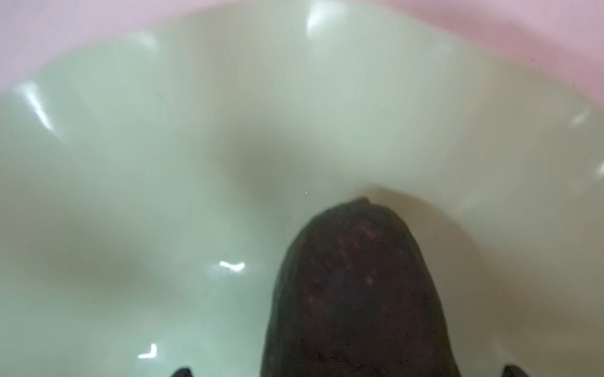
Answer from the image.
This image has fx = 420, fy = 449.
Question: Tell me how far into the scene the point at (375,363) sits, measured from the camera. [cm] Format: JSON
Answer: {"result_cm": 9.3}

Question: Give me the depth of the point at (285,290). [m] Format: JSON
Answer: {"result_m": 0.110}

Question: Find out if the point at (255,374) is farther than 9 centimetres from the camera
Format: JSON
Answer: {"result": true}

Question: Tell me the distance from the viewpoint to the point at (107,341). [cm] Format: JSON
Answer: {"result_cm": 14.8}

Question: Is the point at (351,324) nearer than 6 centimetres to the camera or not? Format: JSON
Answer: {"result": false}

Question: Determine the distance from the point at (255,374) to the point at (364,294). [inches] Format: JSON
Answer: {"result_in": 2.5}

